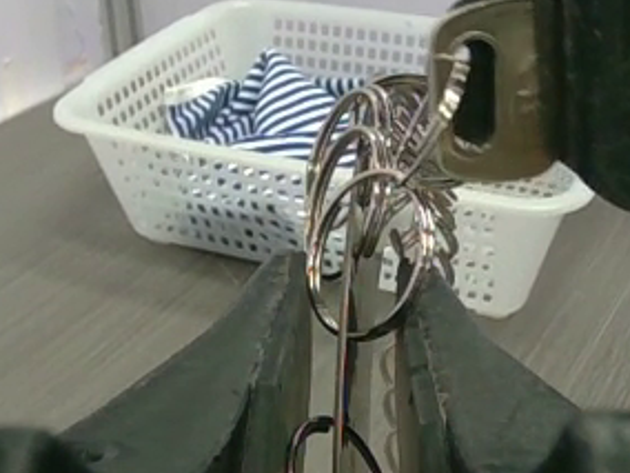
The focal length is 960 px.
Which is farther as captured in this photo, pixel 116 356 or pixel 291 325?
pixel 116 356

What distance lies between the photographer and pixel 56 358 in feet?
1.875

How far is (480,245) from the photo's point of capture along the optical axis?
548 mm

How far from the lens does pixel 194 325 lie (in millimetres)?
594

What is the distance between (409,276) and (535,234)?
41.8 centimetres

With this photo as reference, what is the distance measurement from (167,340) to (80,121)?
148 mm

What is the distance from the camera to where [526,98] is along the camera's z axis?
0.397 feet

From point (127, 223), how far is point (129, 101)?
0.288 ft

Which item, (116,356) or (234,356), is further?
(116,356)

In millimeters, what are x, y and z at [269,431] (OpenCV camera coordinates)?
(-4, 17, 87)

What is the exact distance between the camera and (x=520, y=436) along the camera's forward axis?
8.0 centimetres

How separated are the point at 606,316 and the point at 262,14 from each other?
1.232 ft

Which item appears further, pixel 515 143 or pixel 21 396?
pixel 21 396

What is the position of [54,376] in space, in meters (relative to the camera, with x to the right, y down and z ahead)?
(-0.147, 0.078, 0.559)

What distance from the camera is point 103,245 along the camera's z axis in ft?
2.203

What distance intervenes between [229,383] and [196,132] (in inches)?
24.62

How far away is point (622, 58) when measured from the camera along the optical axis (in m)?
0.114

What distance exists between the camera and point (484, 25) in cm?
11.8

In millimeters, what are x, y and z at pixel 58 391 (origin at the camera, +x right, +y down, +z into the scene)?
(-141, 85, 547)

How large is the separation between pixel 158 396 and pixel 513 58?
6.1 centimetres

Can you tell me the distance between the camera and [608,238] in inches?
26.06
